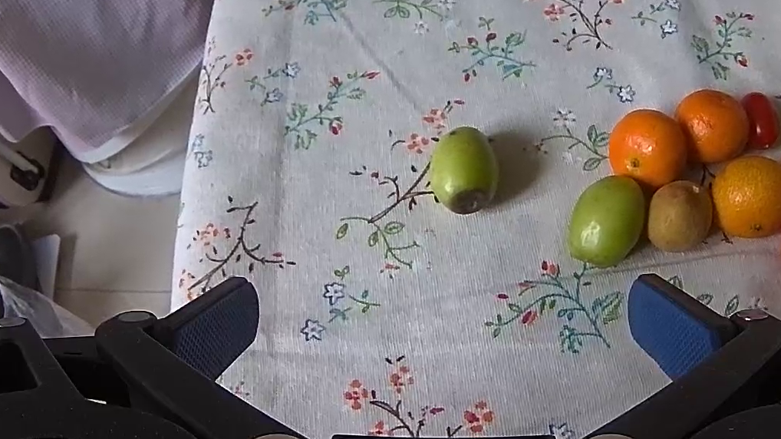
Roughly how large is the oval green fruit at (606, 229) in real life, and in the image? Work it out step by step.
Physical size ≈ 3.3 cm
Opposite edges: (606, 177), (606, 266)
Size in pixels = 266 − 177 = 89 px
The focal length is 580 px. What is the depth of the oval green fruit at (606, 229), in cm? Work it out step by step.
Depth = focal length × physical size / size in pixels = 580 × 3.3 / 89 = 21.5 cm
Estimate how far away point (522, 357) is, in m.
0.20
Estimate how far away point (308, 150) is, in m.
0.26
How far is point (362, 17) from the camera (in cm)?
30.7
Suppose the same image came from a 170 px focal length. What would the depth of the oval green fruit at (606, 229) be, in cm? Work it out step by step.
Depth = focal length × physical size / size in pixels = 170 × 3.3 / 89 = 6.3 cm
